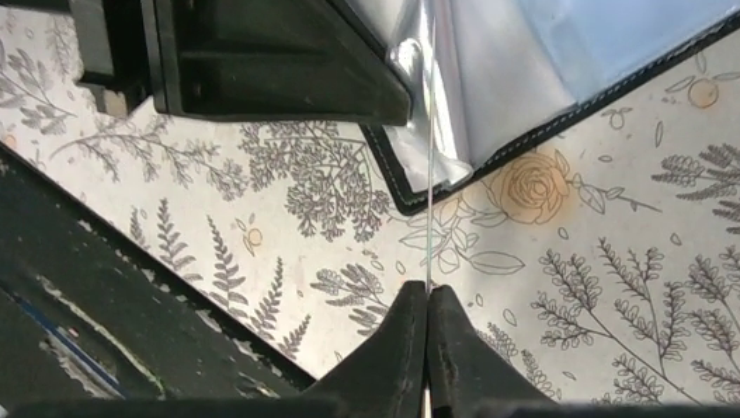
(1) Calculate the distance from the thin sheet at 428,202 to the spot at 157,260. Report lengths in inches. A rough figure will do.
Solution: About 6 inches, straight-line.
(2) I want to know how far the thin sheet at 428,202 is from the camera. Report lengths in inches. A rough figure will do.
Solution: 9 inches from the camera.
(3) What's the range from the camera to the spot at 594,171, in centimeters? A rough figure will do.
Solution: 21 centimeters from the camera.
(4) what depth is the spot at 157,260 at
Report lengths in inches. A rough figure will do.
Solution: Looks like 12 inches.
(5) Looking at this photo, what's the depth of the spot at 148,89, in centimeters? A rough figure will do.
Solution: I'd say 21 centimeters.
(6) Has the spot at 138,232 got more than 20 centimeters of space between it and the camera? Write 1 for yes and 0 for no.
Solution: 1
